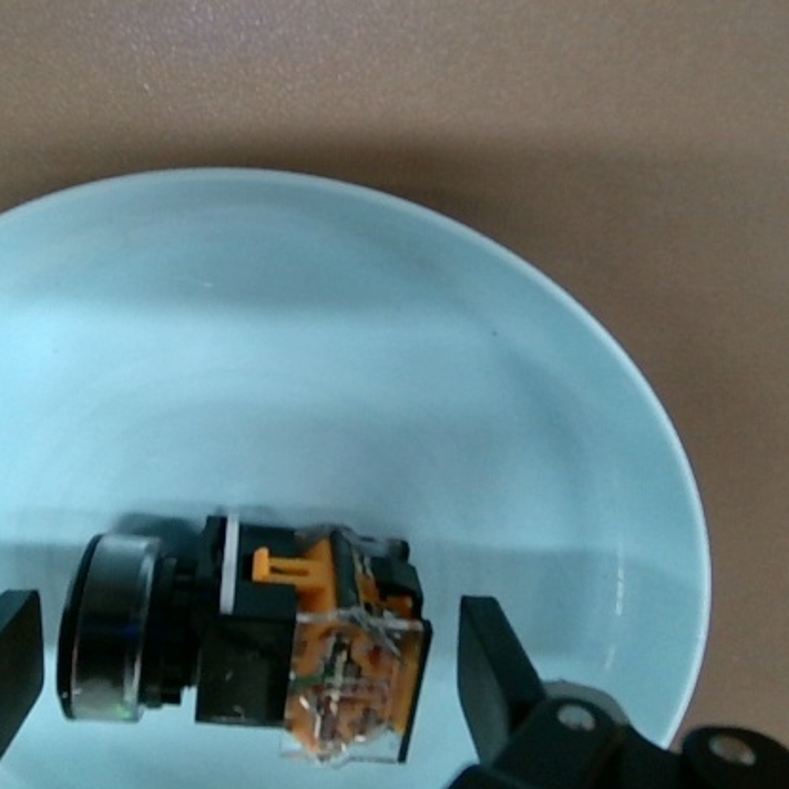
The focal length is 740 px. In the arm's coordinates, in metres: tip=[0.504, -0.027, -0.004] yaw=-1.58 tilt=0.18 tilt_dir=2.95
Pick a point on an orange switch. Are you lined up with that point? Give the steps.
Orange switch: pixel (262, 640)
Going straight down, the gripper lands at: (257, 615)
Gap right in the image ≈ 0.004 m
Gap up in the image ≈ 0.016 m (measured parallel to the ground, though from here the point appears below the landing spot)
Image right, in the arm's axes = (cos(yaw), sin(yaw)) = (cos(-1.58), sin(-1.58)) = (-0.009, -1.000)
Image up, in the arm's axes = (-sin(yaw), cos(yaw)) = (1.000, -0.009)
Move = gap right × image right + gap up × image up = 0.004 × (-0.009, -1.000) + 0.016 × (1.000, -0.009) = (0.016, -0.004) m
New position = tip + move = (0.504, -0.027) + (0.016, -0.004) = (0.520, -0.031) m
Length of the move = √(0.016² + (-0.004)²) = 0.016 m
Lined up (within 0.02 m)? 0.016 < 0.02, so yes
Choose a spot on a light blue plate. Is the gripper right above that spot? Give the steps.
Light blue plate: pixel (247, 325)
Going straight down, the gripper lands at: (257, 615)
Gap right in the image ≈ 0.000 m
Gap up in the image ≈ 0.067 m
Image right, in the arm's axes = (cos(yaw), sin(yaw)) = (cos(-1.58), sin(-1.58)) = (-0.009, -1.000)
Image up, in the arm's axes = (-sin(yaw), cos(yaw)) = (1.000, -0.009)
Move = gap right × image right + gap up × image up = 0.000 × (-0.009, -1.000) + 0.067 × (1.000, -0.009) = (0.067, -0.001) m
New position = tip + move = (0.504, -0.027) + (0.067, -0.001) = (0.571, -0.028) m
Length of the move = √(0.067² + (-0.001)²) = 0.067 m
Lined up (within 0.02 m)? 0.067 ≥ 0.02, so no
